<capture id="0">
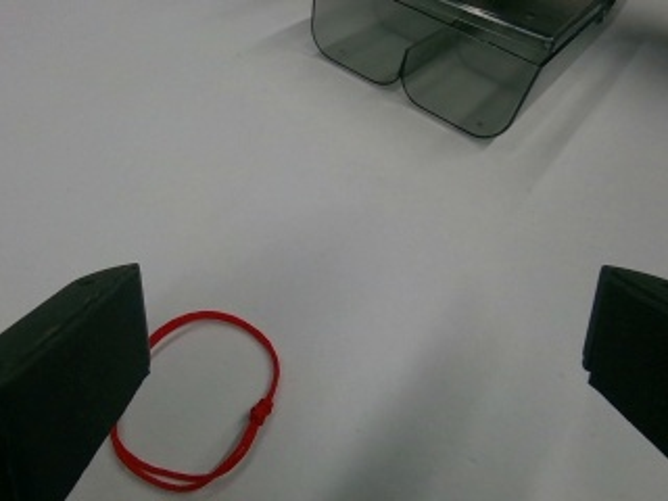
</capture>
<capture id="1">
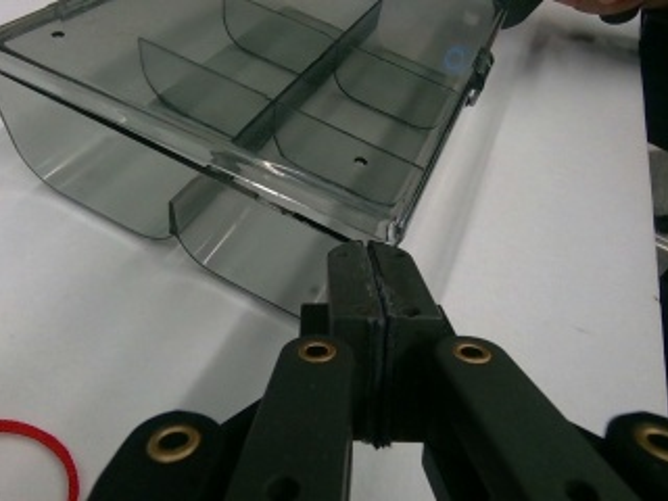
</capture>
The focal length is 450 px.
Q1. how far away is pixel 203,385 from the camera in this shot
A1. Its depth is about 5.0 in.

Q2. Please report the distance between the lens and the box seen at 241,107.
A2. 7.9 in from the camera.

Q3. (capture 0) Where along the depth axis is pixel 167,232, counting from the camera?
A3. I'd estimate 6.6 in.

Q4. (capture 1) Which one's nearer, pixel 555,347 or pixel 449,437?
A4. Pixel 449,437 is nearer.

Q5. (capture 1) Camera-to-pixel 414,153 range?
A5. About 8.2 in.

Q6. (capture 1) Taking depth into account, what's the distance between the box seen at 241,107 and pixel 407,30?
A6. I get 4.2 in.

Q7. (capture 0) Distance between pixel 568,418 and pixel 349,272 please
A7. About 3.4 in apart.

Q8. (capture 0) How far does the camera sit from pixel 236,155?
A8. Maybe 7.8 in.

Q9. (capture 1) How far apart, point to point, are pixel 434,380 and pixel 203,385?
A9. Somewhere around 3.1 in.

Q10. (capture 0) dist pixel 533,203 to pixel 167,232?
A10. About 6.2 in, straight-line.

